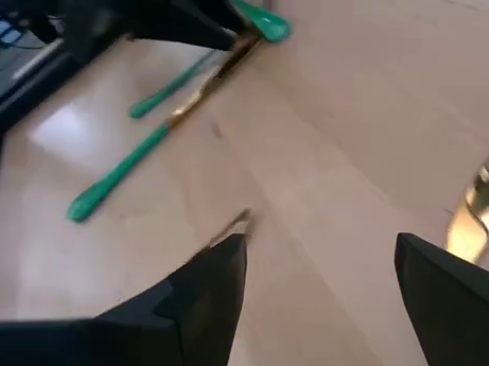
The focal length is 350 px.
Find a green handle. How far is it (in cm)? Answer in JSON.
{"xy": [88, 201], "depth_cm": 26.1}
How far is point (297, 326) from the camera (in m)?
0.147
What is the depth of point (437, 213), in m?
0.145
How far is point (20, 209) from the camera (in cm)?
31.4
